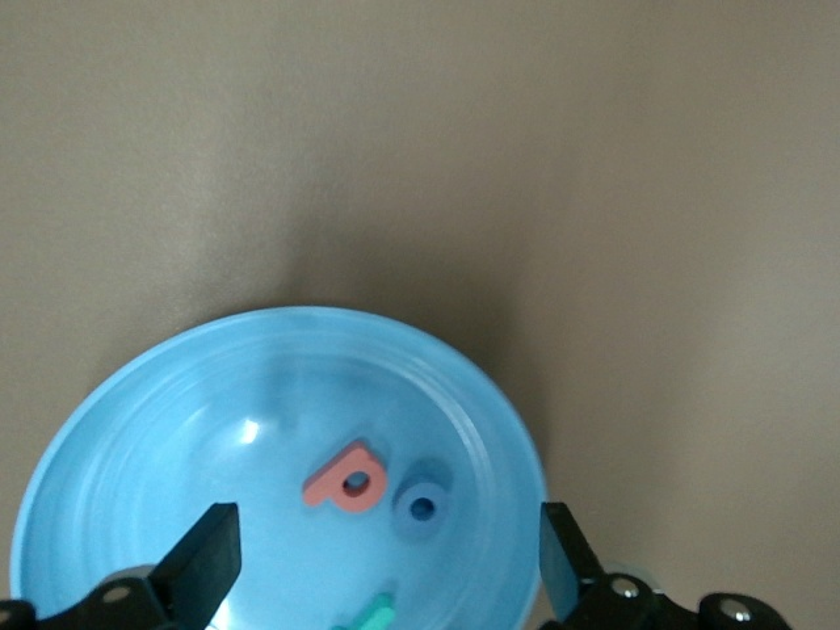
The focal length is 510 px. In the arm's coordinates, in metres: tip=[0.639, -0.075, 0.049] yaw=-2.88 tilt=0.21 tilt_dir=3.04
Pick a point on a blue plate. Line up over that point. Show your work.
Blue plate: at (243, 410)
Going straight down, the gripper lands at: (376, 450)
Error right in the image ≈ -0.053 m
Error up in the image ≈ 0.020 m
Image right, in the arm's axes = (cos(yaw), sin(yaw)) = (cos(-2.88), sin(-2.88)) = (-0.966, -0.259)
Image up, in the arm's axes = (-sin(yaw), cos(yaw)) = (0.259, -0.966)
Move = error right · image right + error up · image up = -0.053 · (-0.966, -0.259) + 0.020 · (0.259, -0.966) = (0.056, -0.006) m
Target = tip + move = (0.639, -0.075) + (0.056, -0.006) = (0.695, -0.081) m
Distance to move = √(0.056² + (-0.006)²) = 0.056 m
Lined up to begin with (within 0.02 m)? 0.056 ≥ 0.02, so no
